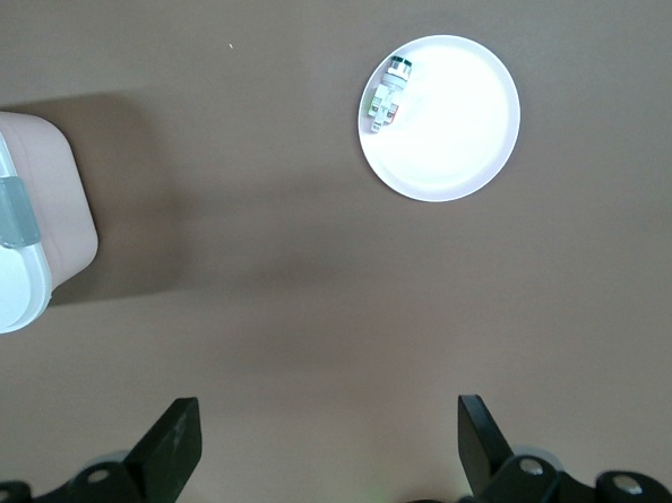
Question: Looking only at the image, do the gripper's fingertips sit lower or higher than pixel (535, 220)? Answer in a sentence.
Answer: The gripper's fingertips are lower in the image.

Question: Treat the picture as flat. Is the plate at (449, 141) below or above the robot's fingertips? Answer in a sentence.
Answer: In the picture, the plate at (449, 141) is above the robot's fingertips.

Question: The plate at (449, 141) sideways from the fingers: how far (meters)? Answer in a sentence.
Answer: The lateral shift required before the jaws line up with the plate at (449, 141) is 0.123 m to the right.

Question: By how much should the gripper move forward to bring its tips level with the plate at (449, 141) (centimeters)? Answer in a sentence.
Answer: Along the gripper's pointing direction, the plate at (449, 141) lies ahead of the fingertips by 37.4 cm.

